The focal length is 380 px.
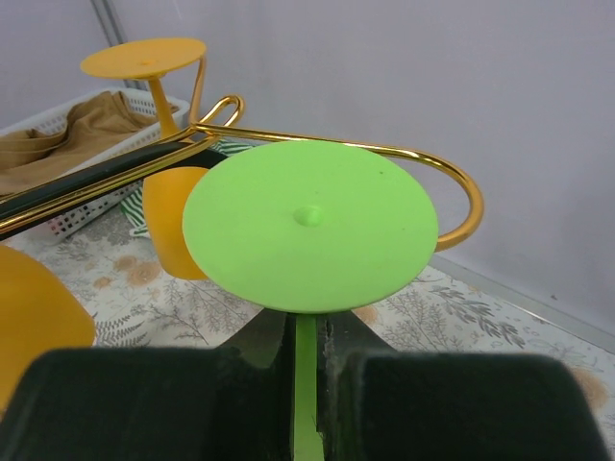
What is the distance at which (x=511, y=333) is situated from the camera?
0.387m

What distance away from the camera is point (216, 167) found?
0.402 feet

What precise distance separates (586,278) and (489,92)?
8.34 inches

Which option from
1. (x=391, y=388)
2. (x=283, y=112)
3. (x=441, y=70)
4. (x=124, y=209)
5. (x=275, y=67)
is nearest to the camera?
(x=391, y=388)

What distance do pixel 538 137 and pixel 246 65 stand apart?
0.390 m

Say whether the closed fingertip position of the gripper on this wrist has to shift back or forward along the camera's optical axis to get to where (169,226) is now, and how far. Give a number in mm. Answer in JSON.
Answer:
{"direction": "forward", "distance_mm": 124}

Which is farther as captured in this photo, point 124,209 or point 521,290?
point 124,209

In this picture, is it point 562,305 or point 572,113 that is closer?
point 572,113

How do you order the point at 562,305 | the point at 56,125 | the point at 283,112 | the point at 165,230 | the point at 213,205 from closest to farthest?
the point at 213,205 < the point at 165,230 < the point at 562,305 < the point at 283,112 < the point at 56,125

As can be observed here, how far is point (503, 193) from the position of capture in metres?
0.385

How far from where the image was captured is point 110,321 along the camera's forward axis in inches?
17.51

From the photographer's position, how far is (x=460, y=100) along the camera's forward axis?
359 millimetres

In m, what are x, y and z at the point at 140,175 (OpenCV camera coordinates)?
(-0.072, -0.025, 0.159)

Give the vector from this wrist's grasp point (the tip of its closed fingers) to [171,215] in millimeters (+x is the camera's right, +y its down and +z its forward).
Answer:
(-100, -32, 121)

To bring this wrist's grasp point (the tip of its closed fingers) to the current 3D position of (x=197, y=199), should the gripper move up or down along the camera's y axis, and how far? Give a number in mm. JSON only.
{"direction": "up", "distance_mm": 29}

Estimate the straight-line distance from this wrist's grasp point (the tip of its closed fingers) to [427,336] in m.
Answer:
0.287

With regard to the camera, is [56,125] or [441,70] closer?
[441,70]

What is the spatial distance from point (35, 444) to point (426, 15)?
394mm

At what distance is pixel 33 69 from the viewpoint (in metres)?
0.657

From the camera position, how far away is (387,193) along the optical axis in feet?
0.386

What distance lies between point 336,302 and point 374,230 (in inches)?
1.08

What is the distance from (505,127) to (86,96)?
747mm

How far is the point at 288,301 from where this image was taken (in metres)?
0.088

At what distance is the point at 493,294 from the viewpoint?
0.431 m

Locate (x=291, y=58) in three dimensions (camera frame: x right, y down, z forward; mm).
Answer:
(-24, -222, 471)

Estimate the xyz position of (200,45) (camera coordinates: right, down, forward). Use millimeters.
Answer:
(-70, -120, 237)

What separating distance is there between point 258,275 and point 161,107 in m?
0.205
